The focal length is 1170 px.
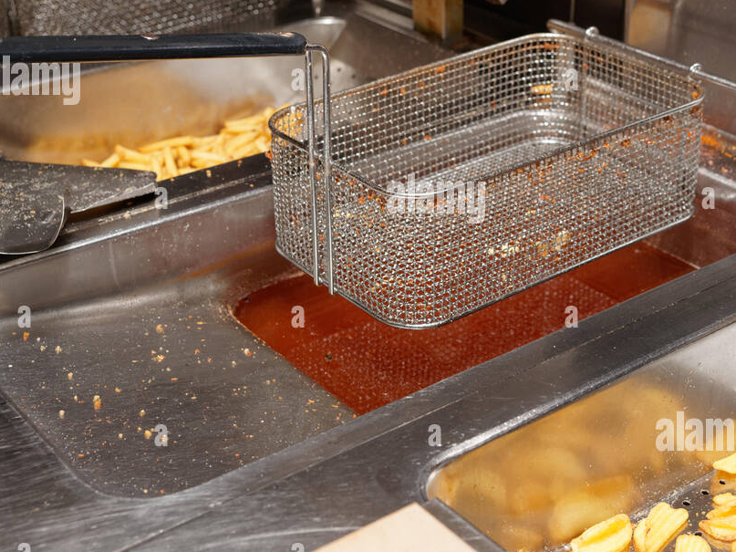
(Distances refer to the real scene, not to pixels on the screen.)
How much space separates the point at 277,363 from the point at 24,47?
44cm

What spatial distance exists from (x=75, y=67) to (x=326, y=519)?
105 cm

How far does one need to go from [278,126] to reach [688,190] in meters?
0.46

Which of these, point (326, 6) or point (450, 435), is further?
point (326, 6)

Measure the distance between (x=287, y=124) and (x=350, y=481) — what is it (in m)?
0.46

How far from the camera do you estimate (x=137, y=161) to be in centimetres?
173

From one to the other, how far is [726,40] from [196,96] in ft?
2.80

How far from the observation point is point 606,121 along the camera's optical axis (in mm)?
1472

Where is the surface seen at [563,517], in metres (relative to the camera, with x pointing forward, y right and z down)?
(1.09, 0.18, 0.23)

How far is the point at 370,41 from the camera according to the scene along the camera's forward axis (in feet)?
6.35

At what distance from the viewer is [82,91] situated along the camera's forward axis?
5.80 ft

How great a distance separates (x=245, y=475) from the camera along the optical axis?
0.98m

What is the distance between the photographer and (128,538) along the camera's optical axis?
3.01ft

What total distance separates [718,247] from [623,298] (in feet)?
0.46

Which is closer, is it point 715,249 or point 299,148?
point 299,148

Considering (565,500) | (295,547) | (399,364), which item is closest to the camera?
(295,547)

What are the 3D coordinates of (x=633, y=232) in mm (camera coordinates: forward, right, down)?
(1266, 291, -48)

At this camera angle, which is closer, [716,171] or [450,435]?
[450,435]

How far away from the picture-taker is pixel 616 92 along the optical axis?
1.44 m

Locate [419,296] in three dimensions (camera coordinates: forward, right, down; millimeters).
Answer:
(1128, 50, 19)

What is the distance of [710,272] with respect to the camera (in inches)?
48.2

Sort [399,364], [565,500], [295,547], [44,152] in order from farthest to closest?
1. [44,152]
2. [399,364]
3. [565,500]
4. [295,547]

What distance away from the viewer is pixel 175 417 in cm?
121
